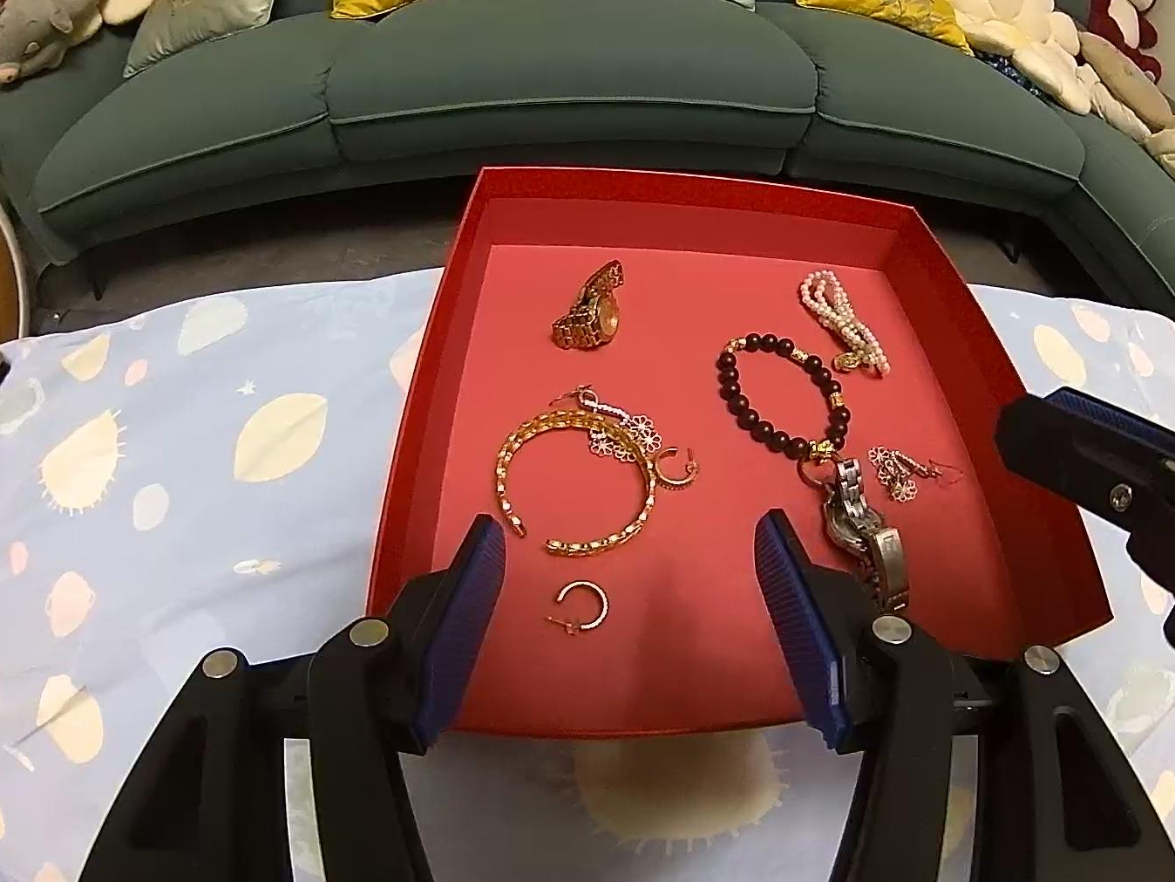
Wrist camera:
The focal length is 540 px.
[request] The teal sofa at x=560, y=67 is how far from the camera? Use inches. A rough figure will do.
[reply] It's 24 in away.
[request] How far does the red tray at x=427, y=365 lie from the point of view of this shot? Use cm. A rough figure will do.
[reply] Somewhere near 17 cm.
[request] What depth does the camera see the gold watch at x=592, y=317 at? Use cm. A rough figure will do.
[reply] Somewhere near 23 cm.
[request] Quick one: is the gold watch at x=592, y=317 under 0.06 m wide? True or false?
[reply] true
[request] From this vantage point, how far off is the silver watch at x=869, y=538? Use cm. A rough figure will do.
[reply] 18 cm.
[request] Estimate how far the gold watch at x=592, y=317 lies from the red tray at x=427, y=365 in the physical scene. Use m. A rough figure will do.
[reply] Approximately 0.08 m.
